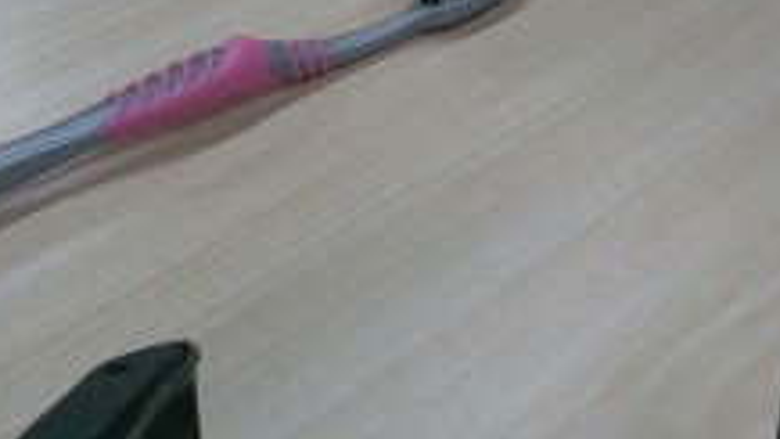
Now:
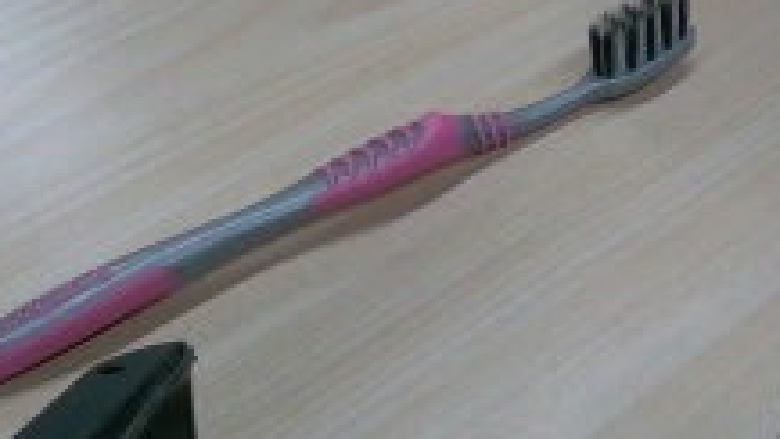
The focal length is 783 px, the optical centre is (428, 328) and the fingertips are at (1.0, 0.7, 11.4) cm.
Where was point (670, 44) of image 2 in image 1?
out of view
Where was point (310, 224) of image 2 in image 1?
[104, 155]
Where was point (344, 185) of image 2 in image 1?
[135, 112]
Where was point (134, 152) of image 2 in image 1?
out of view
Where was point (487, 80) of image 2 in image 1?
[312, 11]
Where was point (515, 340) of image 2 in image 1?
[314, 273]
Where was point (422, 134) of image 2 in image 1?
[223, 59]
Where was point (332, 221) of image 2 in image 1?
[130, 152]
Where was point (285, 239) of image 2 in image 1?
[74, 170]
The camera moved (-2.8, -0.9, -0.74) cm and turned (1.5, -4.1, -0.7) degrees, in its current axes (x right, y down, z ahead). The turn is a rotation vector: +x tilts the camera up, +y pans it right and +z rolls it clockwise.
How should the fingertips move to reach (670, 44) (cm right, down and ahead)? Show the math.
In image 1: out of view, so can't triangulate
Depth by eye ≈ 19.0 cm
Right of the camera = (x - centre x) * depth / focal length = (670 - 428) * 19.0 / 783 = 5.9 cm
Down from the camera = (y - centre y) * depth / focal length = (44 - 328) * 19.0 / 783 = -6.9 cm
From the fingertips = (right, down, depth) - fingertips = (5.9, -6.9, 19.0) - (1.0, 0.7, 11.4) = (4.9, -7.6, 7.6) cm
Between the fingers? no
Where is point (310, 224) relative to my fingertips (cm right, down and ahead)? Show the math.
In image 1: (104, 155)
Lens distortion: small
With the camera's turn undone = (104, 155) rotated by (-1.5, 4.1, 0.7) degrees = (171, 177)
Parallax in x = 171 - 310 = -139 px
Pixels from centre = 171 - 428 = -257 px
Depth = (focal length * move right - pixels from centre * move ahead) / parallax = (783 * (-2.8) - (-257) * (-0.74)) / (-139) = (-2192.4 - 190.18) / (-139) = -2382.58 / (-139) = 17.1 cm
Right of the camera = (x - centre x) * depth / focal length = (310 - 428) * 17.1 / 783 = -2.6 cm
Down from the camera = (y - centre y) * depth / focal length = (224 - 328) * 17.1 / 783 = -2.3 cm
From the fingertips = (right, down, depth) - fingertips = (-2.6, -2.3, 17.1) - (1.0, 0.7, 11.4) = (-3.6, -3.0, 5.7) cm
Between the fingers? no
